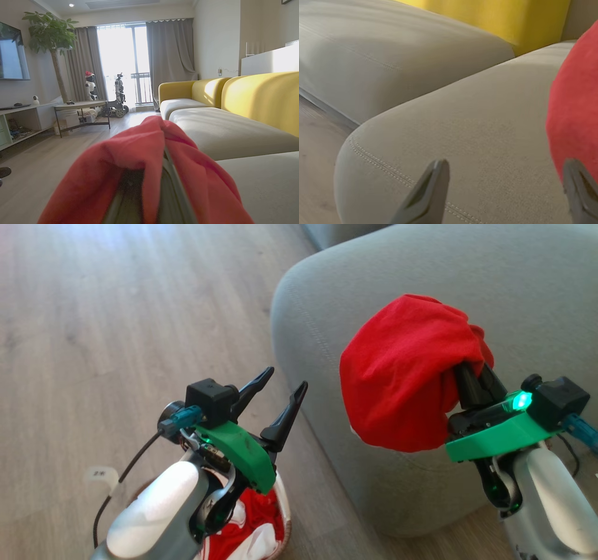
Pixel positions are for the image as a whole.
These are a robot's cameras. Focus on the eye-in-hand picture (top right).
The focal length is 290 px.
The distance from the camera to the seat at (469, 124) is 51.5 cm.
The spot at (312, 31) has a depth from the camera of 101.7 cm.
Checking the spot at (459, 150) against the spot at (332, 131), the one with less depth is the spot at (459, 150).
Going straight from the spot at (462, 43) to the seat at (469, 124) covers 50.5 cm.
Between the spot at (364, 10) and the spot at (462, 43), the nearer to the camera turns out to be the spot at (462, 43).
